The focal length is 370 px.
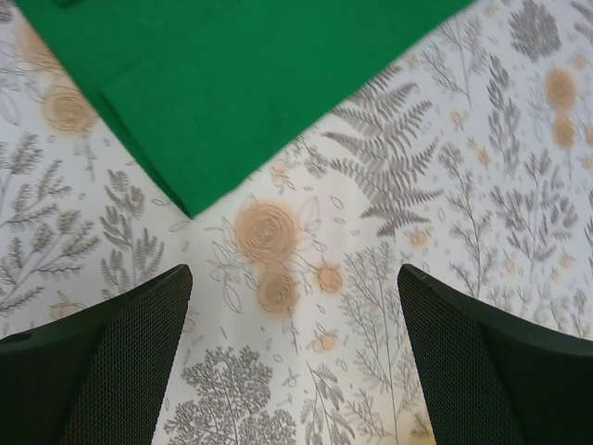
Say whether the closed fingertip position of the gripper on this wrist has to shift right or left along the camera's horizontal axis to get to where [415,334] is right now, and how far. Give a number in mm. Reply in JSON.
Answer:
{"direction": "right", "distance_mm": 43}

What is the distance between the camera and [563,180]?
33.6 centimetres

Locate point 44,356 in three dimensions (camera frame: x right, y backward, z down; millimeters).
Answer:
(-45, -64, 23)

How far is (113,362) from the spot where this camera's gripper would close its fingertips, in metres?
0.076

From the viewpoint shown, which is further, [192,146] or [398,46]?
[398,46]

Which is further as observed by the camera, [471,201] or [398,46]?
[471,201]

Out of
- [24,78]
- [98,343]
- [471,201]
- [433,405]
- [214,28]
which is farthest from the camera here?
[471,201]

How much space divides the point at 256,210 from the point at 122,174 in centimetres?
8.6

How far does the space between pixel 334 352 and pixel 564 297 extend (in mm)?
232

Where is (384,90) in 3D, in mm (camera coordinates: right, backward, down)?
(68, -282, -106)

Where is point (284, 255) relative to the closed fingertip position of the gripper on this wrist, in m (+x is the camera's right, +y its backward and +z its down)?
(-0.007, -0.103, 0.001)

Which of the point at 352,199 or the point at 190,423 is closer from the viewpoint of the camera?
the point at 190,423

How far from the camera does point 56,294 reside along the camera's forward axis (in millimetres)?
210

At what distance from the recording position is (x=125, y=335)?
0.093 meters

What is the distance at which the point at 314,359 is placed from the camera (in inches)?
10.05

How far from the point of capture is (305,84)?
257 mm

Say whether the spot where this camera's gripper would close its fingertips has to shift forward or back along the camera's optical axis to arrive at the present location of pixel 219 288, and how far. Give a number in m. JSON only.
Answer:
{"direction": "forward", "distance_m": 0.089}

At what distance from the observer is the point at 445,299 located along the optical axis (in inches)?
4.09

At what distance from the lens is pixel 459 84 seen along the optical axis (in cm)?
30.4

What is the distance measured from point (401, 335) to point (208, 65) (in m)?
0.237

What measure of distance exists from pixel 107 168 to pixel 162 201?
38 millimetres

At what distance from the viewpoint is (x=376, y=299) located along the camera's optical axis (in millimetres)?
272

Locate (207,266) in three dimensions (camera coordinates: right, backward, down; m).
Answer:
(-0.058, -0.236, 0.026)

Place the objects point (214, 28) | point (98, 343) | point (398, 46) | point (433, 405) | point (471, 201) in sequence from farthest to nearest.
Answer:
1. point (471, 201)
2. point (398, 46)
3. point (214, 28)
4. point (433, 405)
5. point (98, 343)

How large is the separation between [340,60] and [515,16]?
7.51 inches

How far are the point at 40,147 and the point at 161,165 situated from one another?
69 mm

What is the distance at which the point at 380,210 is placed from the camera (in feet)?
0.905
